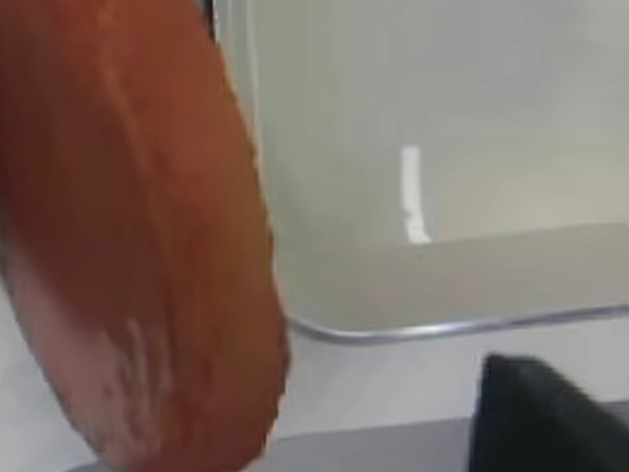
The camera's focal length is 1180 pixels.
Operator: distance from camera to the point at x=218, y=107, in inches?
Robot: About 6.2 in
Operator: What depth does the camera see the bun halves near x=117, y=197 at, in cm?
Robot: About 16.1 cm
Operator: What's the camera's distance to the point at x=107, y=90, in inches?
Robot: About 6.1 in
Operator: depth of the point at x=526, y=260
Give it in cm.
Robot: About 26.1 cm
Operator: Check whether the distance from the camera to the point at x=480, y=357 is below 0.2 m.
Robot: No
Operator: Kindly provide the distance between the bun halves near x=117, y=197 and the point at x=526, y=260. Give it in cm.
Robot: About 12.3 cm
